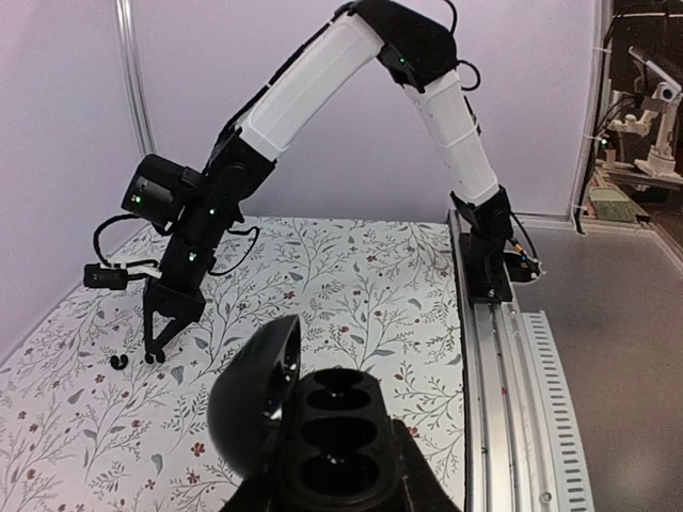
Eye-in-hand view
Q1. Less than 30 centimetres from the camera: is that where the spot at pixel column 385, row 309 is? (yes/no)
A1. no

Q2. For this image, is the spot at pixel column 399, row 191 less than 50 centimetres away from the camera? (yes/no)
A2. no

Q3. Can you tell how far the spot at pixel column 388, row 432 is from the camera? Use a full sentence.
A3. The distance between the lens and the spot at pixel column 388, row 432 is 7.7 centimetres.

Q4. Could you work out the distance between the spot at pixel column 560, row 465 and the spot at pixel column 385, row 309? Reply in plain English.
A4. Straight-line distance, the spot at pixel column 560, row 465 to the spot at pixel column 385, row 309: 31.5 centimetres.

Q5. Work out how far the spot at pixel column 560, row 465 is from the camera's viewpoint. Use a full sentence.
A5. From the look of it, the spot at pixel column 560, row 465 is 27.9 centimetres from the camera.

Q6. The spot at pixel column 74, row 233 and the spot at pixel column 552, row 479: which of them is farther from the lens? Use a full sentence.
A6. Of the spot at pixel column 74, row 233 and the spot at pixel column 552, row 479, the more distant from the viewpoint is the spot at pixel column 74, row 233.

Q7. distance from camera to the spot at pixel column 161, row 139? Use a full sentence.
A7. The spot at pixel column 161, row 139 is at a depth of 81.8 centimetres.

